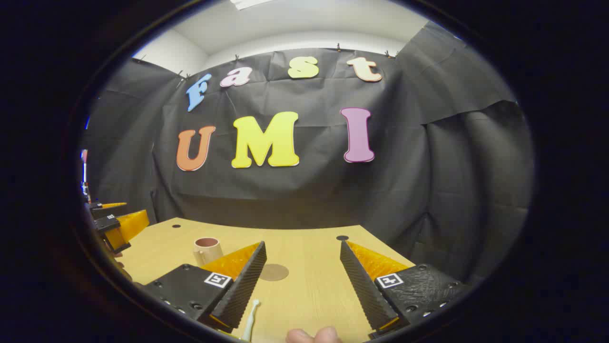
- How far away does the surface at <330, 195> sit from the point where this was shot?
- 677 mm.
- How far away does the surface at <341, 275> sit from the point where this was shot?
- 311 mm.
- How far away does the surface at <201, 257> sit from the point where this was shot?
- 259 mm.
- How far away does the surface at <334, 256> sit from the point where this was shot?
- 418 mm.
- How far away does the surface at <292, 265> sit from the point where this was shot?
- 376 mm.
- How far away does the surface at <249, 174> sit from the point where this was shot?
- 706 mm.
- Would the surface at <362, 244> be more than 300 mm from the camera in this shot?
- Yes.
